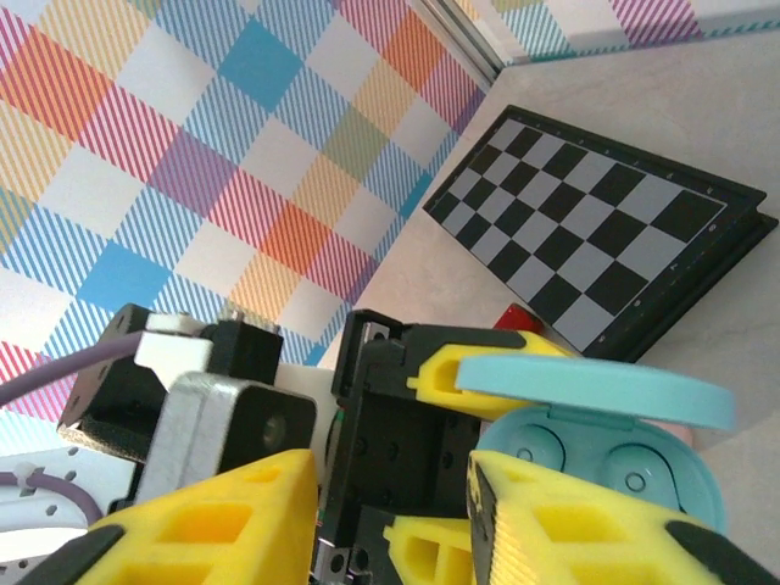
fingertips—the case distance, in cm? Roughly 6.1 cm
